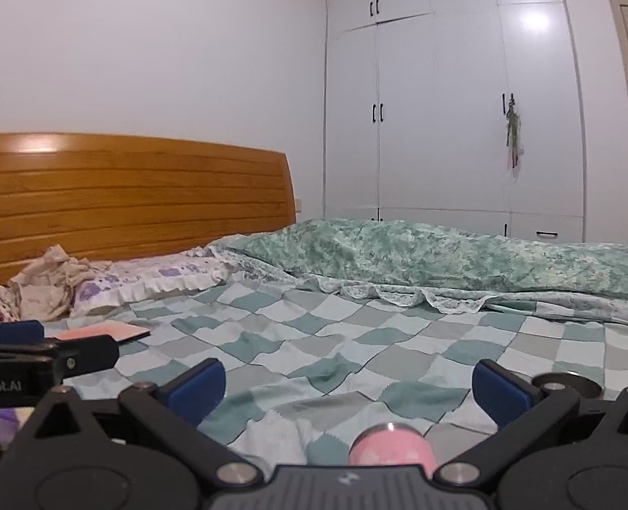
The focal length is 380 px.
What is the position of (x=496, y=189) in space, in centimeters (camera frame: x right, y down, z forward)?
(102.4, -38.1, 195.7)

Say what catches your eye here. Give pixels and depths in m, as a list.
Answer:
- pink cup (391, 445): 0.282 m
- green checked bed (400, 327): 0.808 m

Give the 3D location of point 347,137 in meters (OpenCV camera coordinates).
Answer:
(0.219, -0.815, 2.534)

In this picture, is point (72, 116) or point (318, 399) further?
point (72, 116)

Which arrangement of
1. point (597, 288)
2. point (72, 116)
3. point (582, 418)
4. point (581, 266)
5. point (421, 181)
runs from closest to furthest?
point (582, 418) < point (597, 288) < point (581, 266) < point (72, 116) < point (421, 181)

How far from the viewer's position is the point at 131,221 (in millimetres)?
1442

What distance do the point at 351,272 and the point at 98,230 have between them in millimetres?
988

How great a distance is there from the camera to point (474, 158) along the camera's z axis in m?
2.014

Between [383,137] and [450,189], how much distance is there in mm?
573

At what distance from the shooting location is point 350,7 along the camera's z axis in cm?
238.2

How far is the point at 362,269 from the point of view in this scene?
119.3 cm

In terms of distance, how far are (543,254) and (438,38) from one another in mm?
1782

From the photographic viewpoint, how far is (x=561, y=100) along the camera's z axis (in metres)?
1.647

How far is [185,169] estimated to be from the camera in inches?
66.11

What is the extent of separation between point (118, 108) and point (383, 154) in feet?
5.326

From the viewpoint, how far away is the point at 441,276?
1.030 m

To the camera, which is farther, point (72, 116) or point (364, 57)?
point (364, 57)

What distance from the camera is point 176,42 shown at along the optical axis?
1626 millimetres
